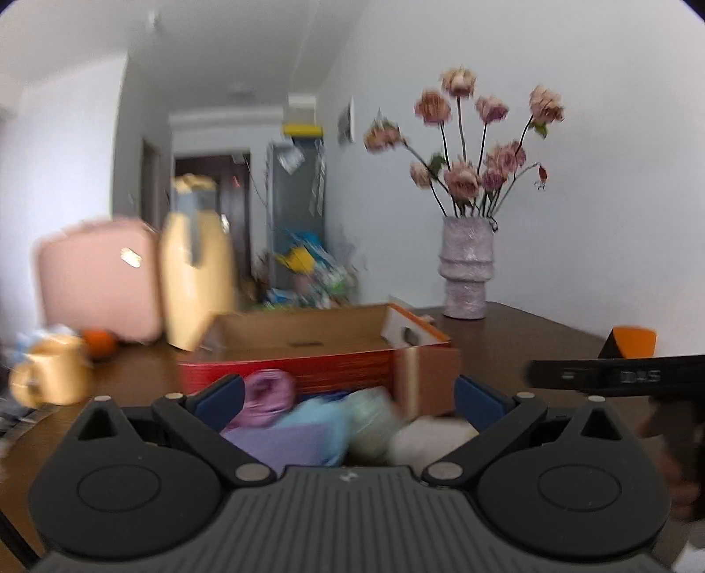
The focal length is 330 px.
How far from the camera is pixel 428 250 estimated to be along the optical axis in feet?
4.406

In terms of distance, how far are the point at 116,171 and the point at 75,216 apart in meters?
0.548

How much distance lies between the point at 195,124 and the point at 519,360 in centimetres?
489.1

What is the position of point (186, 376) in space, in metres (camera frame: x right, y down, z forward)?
(-0.184, 0.091, 0.328)

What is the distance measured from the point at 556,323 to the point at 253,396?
69.3 centimetres

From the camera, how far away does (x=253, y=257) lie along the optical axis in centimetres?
470.3

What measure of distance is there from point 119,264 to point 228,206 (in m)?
4.366

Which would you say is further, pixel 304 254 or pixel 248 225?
pixel 248 225

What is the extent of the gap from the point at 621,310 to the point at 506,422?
2.263 ft

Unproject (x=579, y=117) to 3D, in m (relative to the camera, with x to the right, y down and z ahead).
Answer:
(0.528, -0.409, 0.540)

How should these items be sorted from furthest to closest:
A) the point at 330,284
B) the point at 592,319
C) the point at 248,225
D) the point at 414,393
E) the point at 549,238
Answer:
the point at 248,225 > the point at 330,284 > the point at 549,238 > the point at 592,319 > the point at 414,393

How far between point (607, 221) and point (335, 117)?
262.8cm

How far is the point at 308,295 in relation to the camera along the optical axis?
271.0cm

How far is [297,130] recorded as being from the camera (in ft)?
10.088

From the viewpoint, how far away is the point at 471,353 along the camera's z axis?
54.0cm

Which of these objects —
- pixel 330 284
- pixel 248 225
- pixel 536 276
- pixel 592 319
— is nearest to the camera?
pixel 592 319

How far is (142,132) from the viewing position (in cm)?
271.4

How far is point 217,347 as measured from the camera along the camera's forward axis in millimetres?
518

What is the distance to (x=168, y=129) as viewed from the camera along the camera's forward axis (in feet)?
12.189

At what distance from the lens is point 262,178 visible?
450.6cm

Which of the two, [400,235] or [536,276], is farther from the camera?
[400,235]

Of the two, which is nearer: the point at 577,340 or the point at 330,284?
the point at 577,340

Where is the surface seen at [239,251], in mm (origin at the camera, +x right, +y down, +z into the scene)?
(-1642, -642, 4633)
